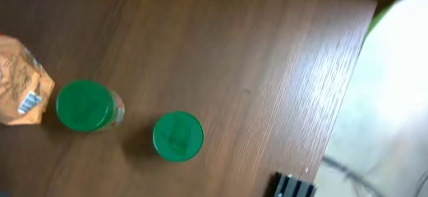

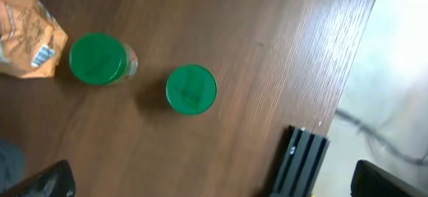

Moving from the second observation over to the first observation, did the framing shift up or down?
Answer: up
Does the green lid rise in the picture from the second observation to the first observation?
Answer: no
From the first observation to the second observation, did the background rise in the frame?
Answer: yes
